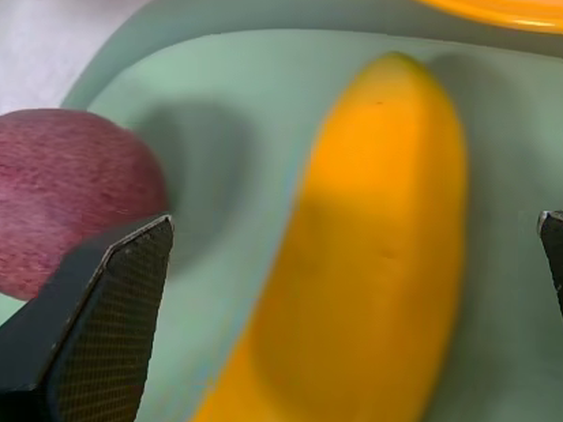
### distance from camera to the surface at (11, 206)?
Options: 77 millimeters | 134 millimeters
134 millimeters

### How far is the surface at (490, 324) to the surface at (385, 181)?
Options: 18 millimeters | 38 millimeters
38 millimeters

### how far is the surface at (510, 213) from the surface at (41, 180) in real life
Options: 74 millimeters | 110 millimeters
110 millimeters

### So which is further, the surface at (385, 181) or the surface at (258, 61)?
Options: the surface at (258, 61) | the surface at (385, 181)
the surface at (258, 61)

### What's the camera's distance to the surface at (33, 211)?
Options: 239 millimeters | 135 millimeters
135 millimeters

### the depth at the surface at (490, 324)?
Options: 110 millimeters | 207 millimeters
110 millimeters

### please estimate depth for the surface at (510, 213)
Options: 66 millimeters | 114 millimeters
114 millimeters

